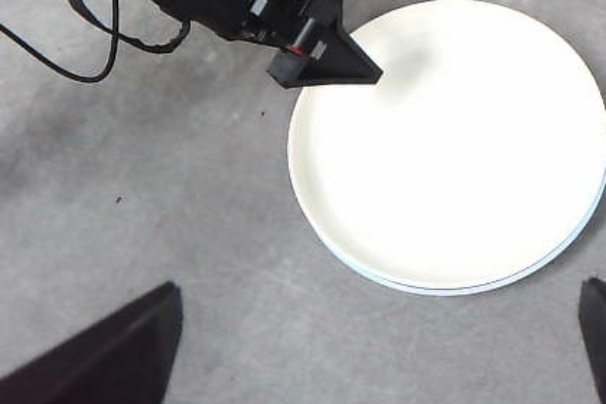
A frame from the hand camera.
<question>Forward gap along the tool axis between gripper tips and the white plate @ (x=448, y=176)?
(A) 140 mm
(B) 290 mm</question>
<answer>(B)</answer>
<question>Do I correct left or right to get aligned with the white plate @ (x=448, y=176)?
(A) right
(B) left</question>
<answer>(A)</answer>
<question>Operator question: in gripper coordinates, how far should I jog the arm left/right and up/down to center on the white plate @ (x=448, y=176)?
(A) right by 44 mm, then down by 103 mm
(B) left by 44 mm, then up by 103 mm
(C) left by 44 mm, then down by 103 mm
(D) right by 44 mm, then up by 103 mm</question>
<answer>(A)</answer>
